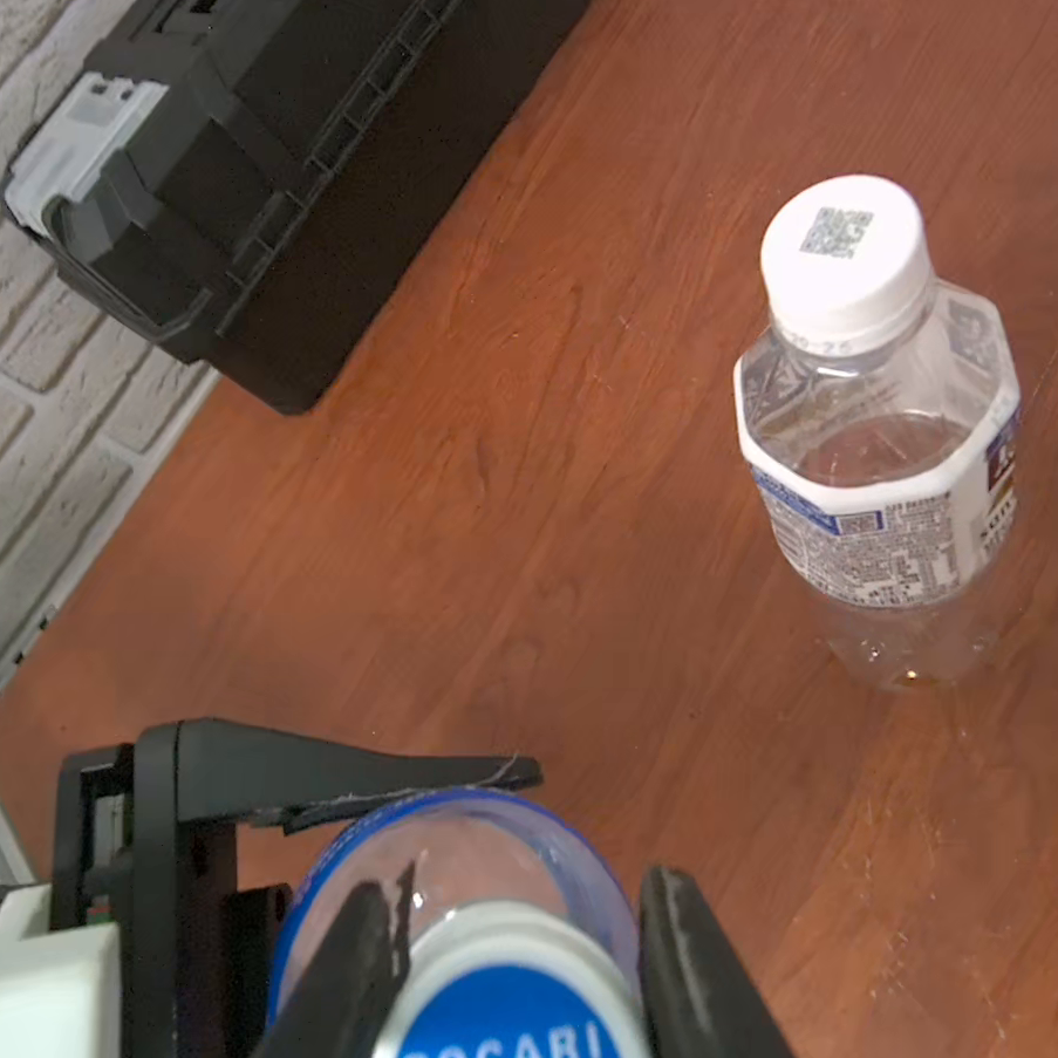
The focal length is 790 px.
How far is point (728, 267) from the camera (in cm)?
44.1
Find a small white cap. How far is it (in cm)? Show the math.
Pixel: (841, 248)
Edges: (828, 180), (864, 351)
Size in the image = sqrt((864 - 828)^2 + (351 - 180)^2) = 175 px
True size ≈ 3.3 cm
Distance = focal length * true size / size in the image = 790 * 3.3 / 175 = 14.9 cm
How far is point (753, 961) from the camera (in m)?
0.291
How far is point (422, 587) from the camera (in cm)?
43.8
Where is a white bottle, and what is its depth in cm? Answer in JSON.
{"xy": [881, 376], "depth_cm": 16.5}
